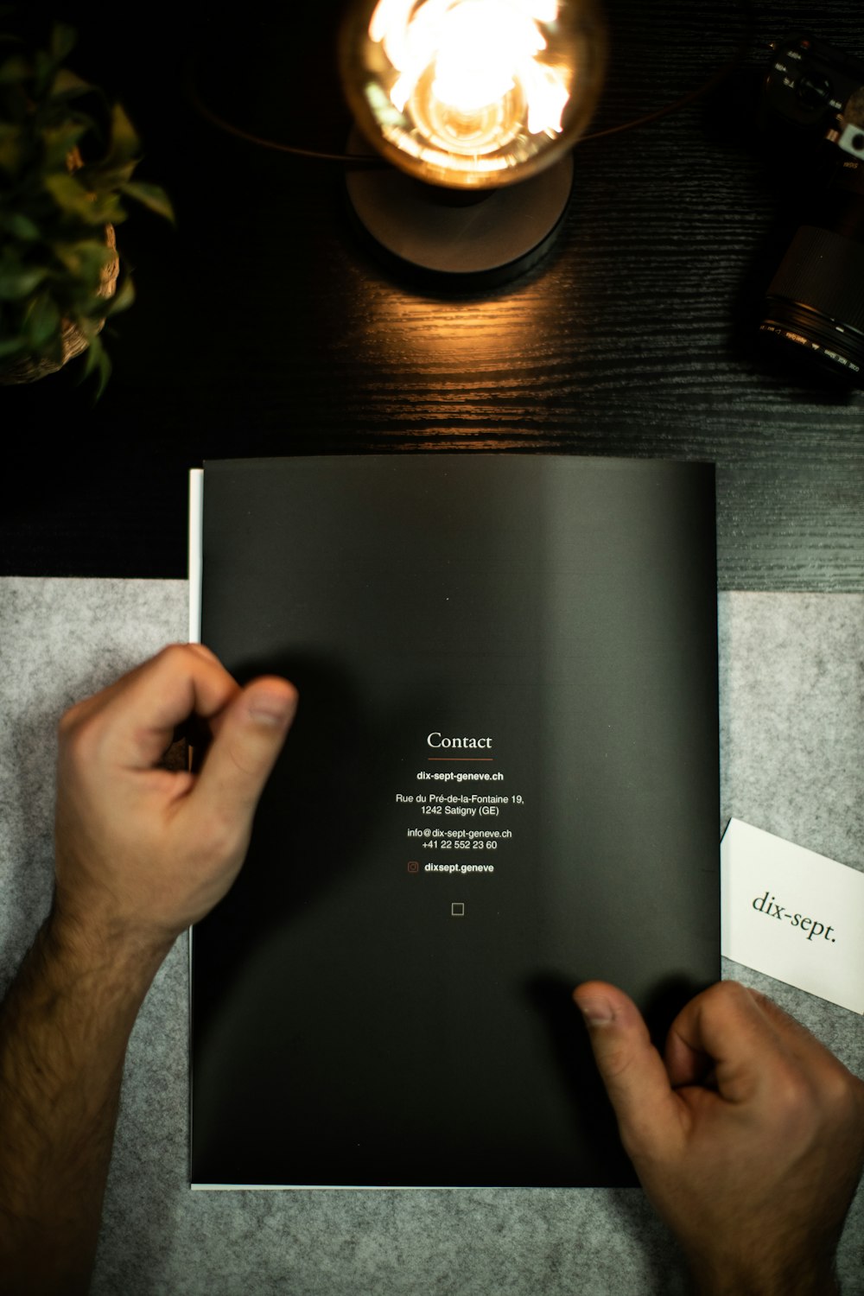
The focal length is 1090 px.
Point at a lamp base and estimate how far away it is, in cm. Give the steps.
Position in the image: (462, 223)
Edge pixels: (357, 215), (561, 225)
Size in pixels = sqrt((561 - 357)^2 + (225 - 215)^2) = 204 px
Actual size: about 8.8 cm
Distance from the camera = focal length * actual size / size in pixels = 1090 * 8.8 / 204 = 47.0 cm
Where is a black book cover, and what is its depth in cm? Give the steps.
Position in the image: (454, 811)
Edge pixels: (393, 1184), (517, 459)
Size in pixels = sqrt((517 - 393)^2 + (1184 - 459)^2) = 736 px
Actual size: about 31.2 cm
Distance from the camera = focal length * actual size / size in pixels = 1090 * 31.2 / 736 = 46.2 cm
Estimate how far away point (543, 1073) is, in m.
0.459
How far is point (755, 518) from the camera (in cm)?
48.1
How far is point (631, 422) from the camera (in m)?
0.478
